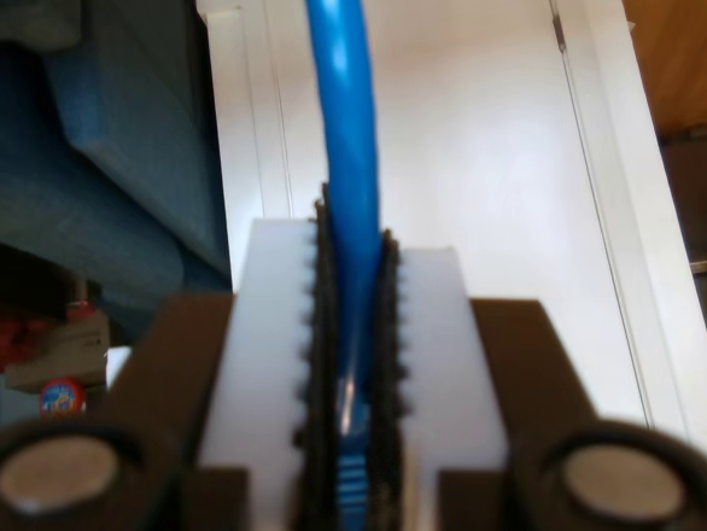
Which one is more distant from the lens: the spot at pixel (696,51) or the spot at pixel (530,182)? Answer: spot at pixel (696,51)
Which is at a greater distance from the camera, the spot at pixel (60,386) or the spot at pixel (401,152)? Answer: spot at pixel (60,386)
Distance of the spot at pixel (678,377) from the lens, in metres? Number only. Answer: 1.57
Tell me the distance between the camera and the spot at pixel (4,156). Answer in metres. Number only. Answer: 1.02
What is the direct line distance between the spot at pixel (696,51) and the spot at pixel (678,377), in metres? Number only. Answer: 1.42
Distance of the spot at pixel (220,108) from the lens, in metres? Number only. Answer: 1.83
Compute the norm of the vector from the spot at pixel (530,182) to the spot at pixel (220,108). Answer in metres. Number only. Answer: 0.78
